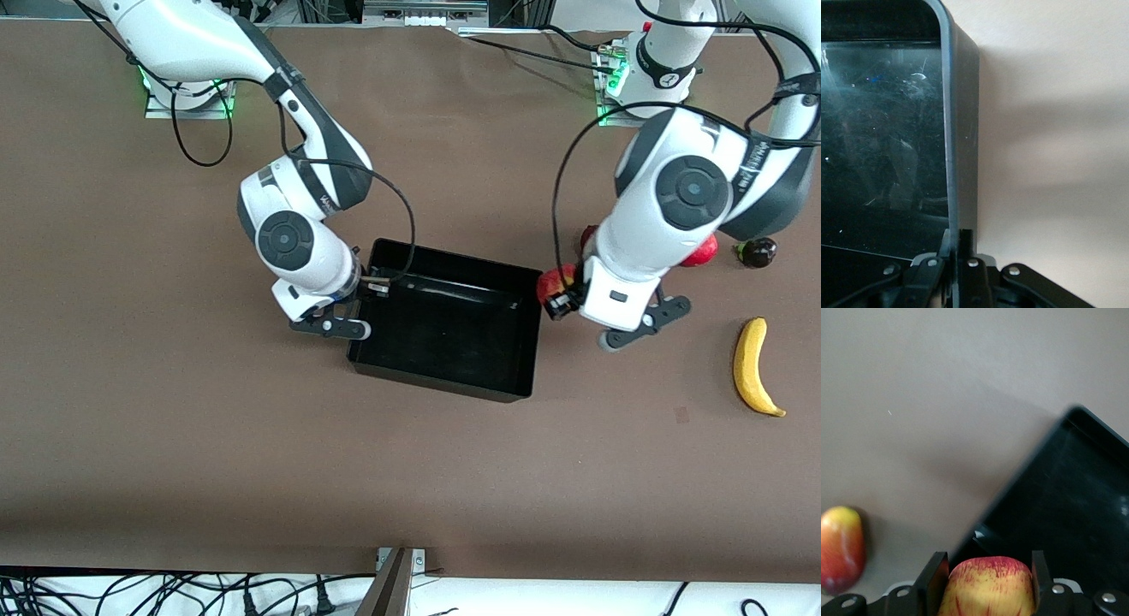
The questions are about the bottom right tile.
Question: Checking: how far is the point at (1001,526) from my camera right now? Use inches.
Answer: approx. 16 inches

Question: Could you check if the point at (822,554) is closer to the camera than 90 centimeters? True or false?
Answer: true

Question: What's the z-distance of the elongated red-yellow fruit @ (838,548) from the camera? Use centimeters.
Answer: approx. 38 centimeters

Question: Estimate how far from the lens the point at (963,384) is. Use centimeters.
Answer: approx. 38 centimeters

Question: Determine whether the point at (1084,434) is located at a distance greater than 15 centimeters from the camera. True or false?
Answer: true

